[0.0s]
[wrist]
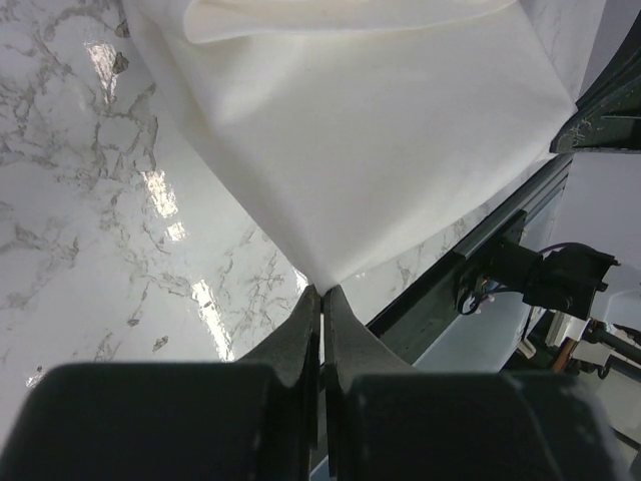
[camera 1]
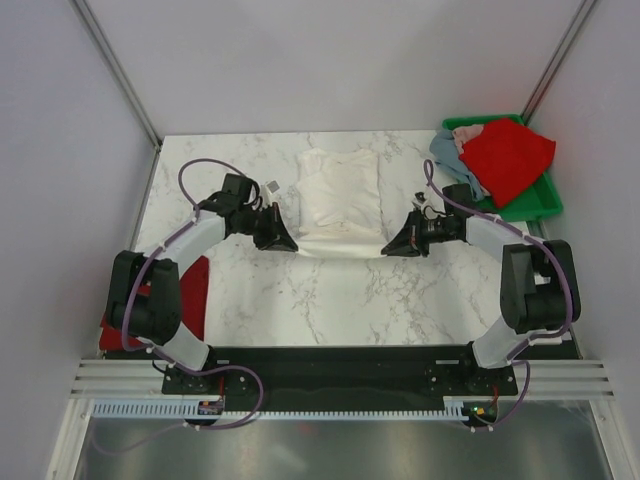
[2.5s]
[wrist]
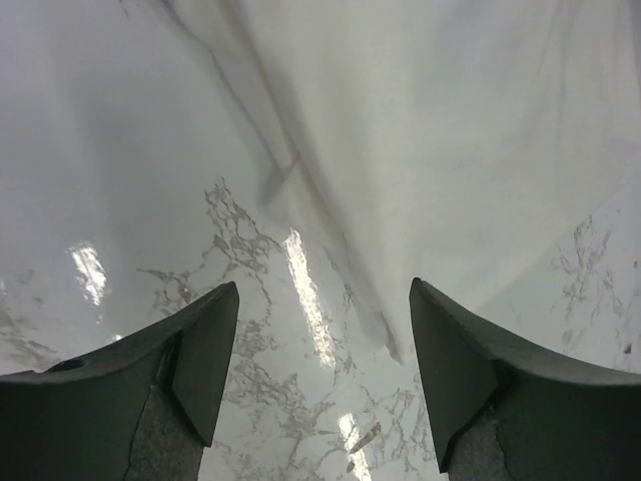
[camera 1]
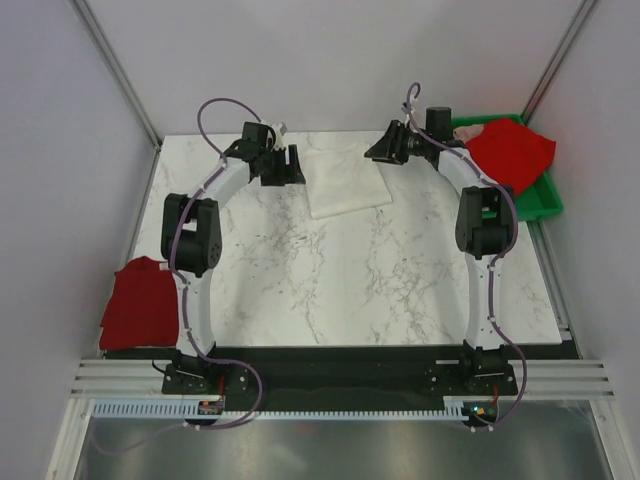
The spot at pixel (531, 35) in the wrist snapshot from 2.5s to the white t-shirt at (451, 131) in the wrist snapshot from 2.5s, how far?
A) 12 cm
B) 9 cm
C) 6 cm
B)
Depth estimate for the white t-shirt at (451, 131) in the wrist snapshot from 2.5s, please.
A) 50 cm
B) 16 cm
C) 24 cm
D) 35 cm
C)
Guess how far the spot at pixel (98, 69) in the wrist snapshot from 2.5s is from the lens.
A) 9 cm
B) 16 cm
B)
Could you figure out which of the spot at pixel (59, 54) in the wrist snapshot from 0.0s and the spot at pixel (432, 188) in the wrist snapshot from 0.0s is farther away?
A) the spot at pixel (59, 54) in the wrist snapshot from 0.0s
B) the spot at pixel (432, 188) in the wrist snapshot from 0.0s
B)
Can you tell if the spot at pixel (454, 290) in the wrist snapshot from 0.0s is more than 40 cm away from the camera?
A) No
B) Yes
B)
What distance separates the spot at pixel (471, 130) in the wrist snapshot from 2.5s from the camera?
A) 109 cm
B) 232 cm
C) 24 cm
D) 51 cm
C)
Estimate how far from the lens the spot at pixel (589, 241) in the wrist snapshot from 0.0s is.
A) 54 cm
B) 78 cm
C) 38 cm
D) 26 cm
B)
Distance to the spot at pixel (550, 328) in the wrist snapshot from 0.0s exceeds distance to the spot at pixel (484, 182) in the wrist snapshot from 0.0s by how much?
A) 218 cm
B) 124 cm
B)
